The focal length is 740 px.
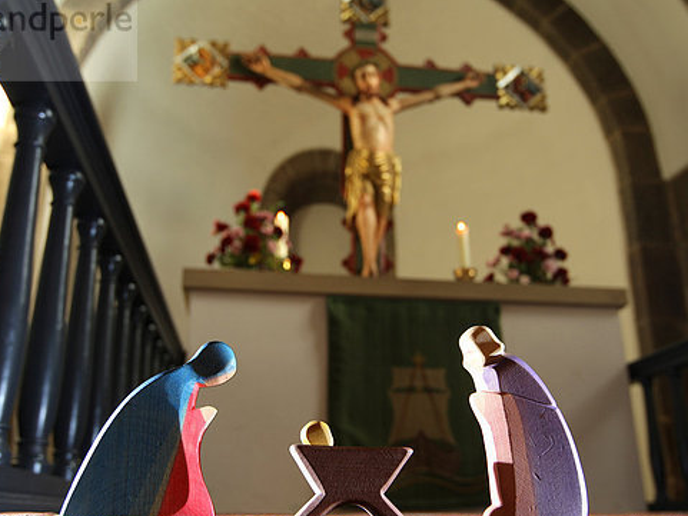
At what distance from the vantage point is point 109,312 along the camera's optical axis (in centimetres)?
234

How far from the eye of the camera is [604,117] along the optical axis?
5880mm

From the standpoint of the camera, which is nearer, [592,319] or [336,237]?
[592,319]

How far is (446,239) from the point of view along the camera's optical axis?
22.3ft

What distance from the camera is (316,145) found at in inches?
280

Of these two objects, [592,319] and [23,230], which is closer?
[23,230]

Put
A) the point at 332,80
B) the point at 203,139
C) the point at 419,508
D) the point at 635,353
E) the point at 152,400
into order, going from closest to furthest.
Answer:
the point at 152,400
the point at 419,508
the point at 332,80
the point at 635,353
the point at 203,139

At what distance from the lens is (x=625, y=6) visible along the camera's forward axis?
558 cm

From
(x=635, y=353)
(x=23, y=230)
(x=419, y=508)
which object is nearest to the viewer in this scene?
(x=23, y=230)

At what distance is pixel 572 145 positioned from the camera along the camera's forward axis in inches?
245

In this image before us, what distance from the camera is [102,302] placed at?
7.68 feet

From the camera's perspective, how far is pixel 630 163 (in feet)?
18.4

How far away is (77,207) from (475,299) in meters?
1.98

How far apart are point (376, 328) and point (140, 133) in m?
3.61

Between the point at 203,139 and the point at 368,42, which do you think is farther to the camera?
the point at 203,139

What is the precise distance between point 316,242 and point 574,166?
2763mm

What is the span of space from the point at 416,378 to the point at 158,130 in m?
3.93

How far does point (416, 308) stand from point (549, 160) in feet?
11.3

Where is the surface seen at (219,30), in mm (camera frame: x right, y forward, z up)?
(-1050, 6251, 1920)

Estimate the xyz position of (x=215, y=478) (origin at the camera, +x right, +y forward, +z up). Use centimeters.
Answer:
(-51, 291, -87)

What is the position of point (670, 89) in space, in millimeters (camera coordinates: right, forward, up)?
(2414, 5445, 1249)

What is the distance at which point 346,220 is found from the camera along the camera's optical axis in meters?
4.08

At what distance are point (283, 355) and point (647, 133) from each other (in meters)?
3.90
